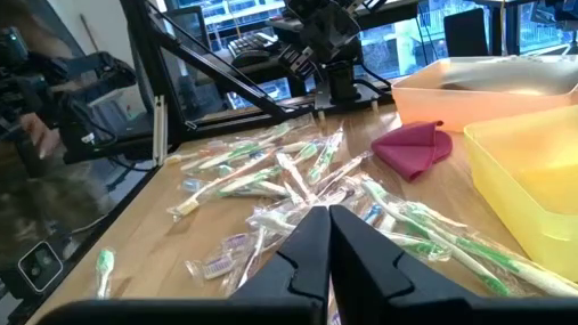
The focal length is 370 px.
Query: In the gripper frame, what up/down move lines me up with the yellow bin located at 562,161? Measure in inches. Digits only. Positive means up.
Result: -3.7
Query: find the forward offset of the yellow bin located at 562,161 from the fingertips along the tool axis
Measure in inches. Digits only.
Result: 11.2
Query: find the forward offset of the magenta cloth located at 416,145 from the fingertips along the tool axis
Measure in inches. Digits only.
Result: 15.3
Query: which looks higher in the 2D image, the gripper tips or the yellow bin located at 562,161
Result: the yellow bin located at 562,161
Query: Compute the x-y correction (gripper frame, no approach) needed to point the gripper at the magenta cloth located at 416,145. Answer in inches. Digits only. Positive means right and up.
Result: (6.0, -4.4)
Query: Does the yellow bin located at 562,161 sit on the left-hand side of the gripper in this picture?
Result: nope
